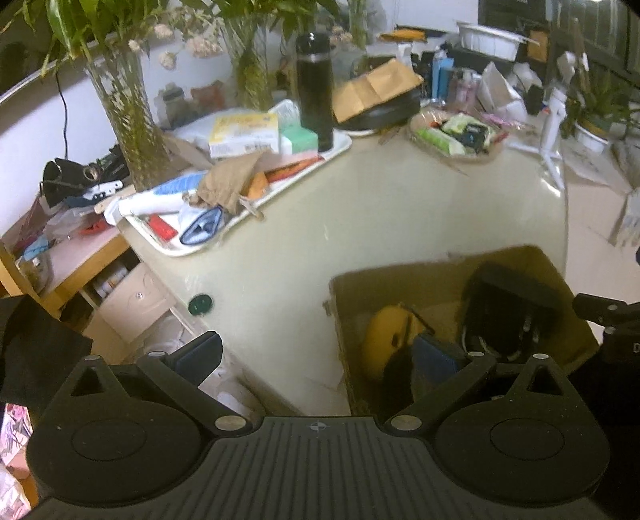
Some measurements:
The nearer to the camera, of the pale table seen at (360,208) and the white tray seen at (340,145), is the pale table.
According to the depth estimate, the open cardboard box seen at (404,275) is 266 millimetres from the camera.
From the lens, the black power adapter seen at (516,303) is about 227 millimetres away.
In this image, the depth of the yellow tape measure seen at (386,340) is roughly 234 millimetres.
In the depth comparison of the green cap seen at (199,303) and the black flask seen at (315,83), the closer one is the green cap.
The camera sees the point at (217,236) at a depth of 391 millimetres.
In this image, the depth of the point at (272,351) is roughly 293 millimetres.
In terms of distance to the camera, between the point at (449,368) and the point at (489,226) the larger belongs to the point at (489,226).
